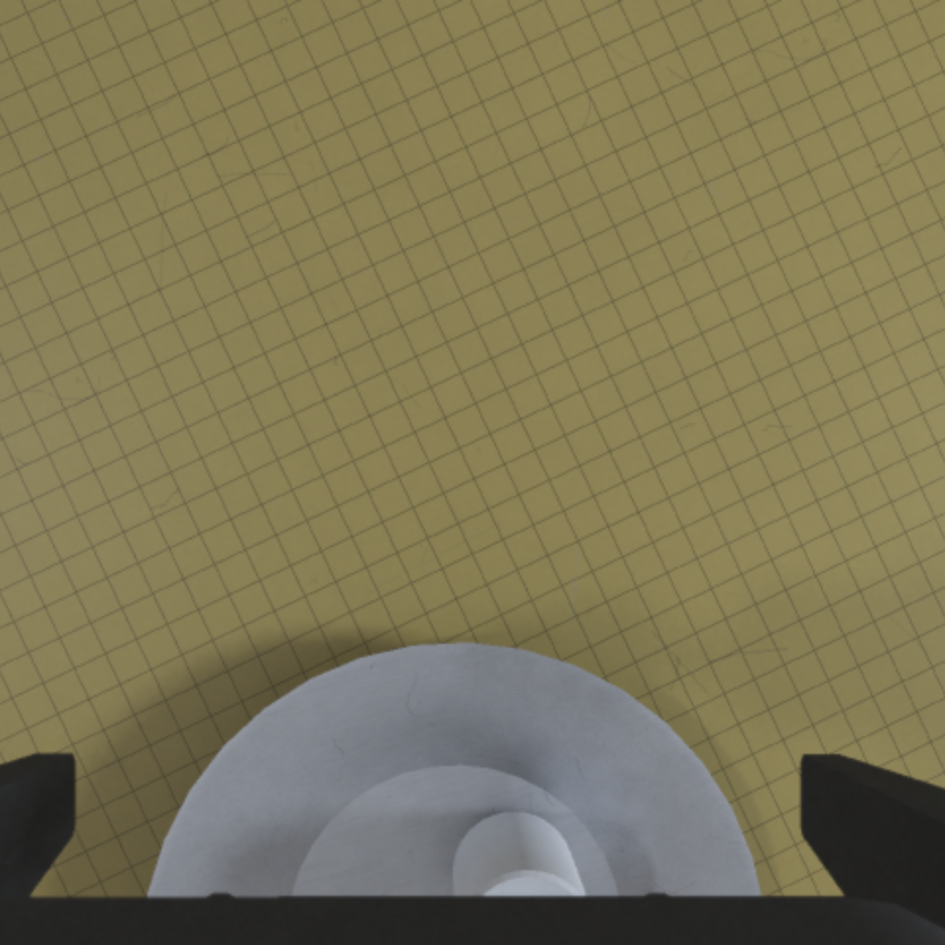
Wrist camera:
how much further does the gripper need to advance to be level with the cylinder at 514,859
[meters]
Roughly 0.090 m.
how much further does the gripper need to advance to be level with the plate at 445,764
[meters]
Roughly 0.125 m.
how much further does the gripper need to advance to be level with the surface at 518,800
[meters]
Roughly 0.125 m.
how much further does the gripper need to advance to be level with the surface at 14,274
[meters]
Roughly 0.131 m.
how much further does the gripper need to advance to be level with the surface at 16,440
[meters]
Roughly 0.130 m.
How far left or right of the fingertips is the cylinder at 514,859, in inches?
Roughly 0.7 in to the right.
